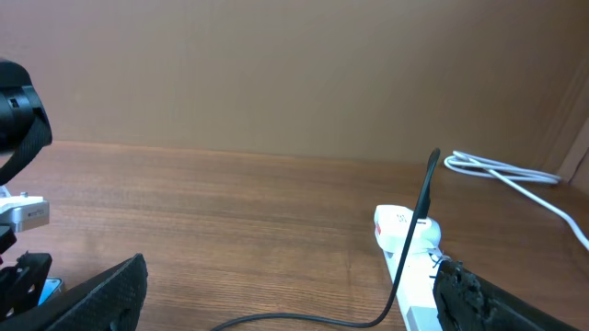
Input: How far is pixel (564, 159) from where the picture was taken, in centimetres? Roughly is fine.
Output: About 61 cm from the camera.
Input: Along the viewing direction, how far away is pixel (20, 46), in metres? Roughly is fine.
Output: It's roughly 0.57 m from the lens.
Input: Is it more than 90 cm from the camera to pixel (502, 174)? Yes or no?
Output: No
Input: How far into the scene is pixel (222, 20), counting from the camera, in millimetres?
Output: Maybe 535 mm.
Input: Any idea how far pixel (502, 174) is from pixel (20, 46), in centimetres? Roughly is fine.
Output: Best guess: 98 cm.
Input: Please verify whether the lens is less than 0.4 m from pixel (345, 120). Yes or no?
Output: No
